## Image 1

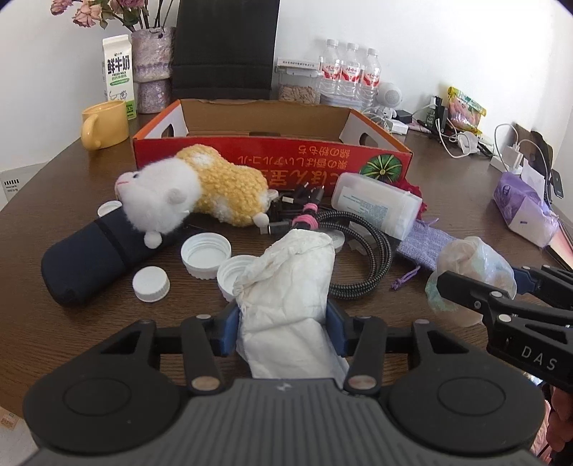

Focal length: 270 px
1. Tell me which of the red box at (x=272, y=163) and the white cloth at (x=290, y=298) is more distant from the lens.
the red box
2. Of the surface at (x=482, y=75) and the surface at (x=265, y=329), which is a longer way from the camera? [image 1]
the surface at (x=482, y=75)
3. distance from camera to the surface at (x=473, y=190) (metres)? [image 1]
roughly 0.437 m
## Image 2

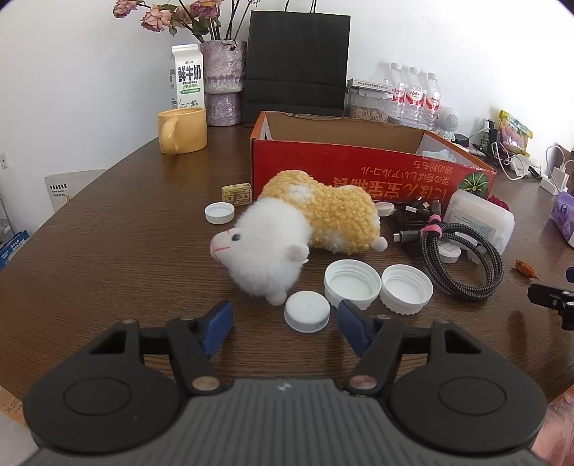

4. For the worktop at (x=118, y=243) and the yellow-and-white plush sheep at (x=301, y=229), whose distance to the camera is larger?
the worktop
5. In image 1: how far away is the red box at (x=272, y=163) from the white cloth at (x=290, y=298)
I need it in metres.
roughly 0.191 m
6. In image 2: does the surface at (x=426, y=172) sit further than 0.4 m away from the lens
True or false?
false
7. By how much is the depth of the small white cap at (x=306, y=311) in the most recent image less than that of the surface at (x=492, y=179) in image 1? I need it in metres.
0.362 m
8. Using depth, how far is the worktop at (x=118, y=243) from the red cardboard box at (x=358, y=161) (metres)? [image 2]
roughly 0.262 m
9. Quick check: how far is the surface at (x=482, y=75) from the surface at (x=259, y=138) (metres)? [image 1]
roughly 1.015 m
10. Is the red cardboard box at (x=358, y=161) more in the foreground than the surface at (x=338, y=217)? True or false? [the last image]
false
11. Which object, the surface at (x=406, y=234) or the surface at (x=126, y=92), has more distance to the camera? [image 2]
the surface at (x=126, y=92)
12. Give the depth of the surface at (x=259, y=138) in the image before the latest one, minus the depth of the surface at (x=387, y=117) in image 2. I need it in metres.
-0.391 m
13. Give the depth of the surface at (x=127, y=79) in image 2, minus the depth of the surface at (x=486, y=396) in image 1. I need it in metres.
0.603 m
